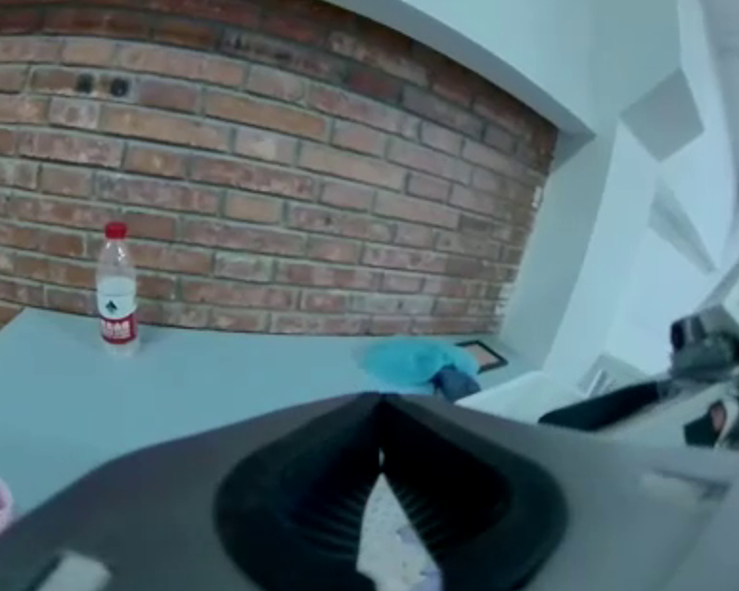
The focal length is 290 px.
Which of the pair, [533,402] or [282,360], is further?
[282,360]

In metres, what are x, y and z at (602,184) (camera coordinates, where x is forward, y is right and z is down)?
(0.601, 0.622, -0.275)

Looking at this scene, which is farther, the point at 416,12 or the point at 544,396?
the point at 416,12

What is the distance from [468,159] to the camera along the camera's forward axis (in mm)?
624

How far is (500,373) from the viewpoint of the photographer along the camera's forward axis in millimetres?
683

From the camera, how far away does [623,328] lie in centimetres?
89.0

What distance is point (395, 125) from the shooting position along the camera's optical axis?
52.7cm

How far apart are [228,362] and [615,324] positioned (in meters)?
1.257

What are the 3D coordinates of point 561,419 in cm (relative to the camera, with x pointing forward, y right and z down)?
(15.8, 11.9, 8.2)

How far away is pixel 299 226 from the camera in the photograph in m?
0.547

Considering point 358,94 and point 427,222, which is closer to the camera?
point 358,94

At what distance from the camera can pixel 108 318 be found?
364 millimetres

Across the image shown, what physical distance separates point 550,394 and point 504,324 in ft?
2.237

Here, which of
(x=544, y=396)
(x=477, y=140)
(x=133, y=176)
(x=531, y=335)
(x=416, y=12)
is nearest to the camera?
(x=544, y=396)

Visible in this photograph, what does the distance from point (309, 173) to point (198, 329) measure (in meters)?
0.394

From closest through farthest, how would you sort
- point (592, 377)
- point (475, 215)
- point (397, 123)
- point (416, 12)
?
point (416, 12)
point (397, 123)
point (475, 215)
point (592, 377)

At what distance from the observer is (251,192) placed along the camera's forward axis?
0.486 m

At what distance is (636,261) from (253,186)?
122.3cm

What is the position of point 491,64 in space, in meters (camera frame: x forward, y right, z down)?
(0.435, 0.246, -0.455)

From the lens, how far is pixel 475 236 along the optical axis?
72.6 cm

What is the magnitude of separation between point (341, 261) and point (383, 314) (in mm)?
183

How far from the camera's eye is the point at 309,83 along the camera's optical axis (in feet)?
1.430

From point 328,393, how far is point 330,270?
0.251 meters
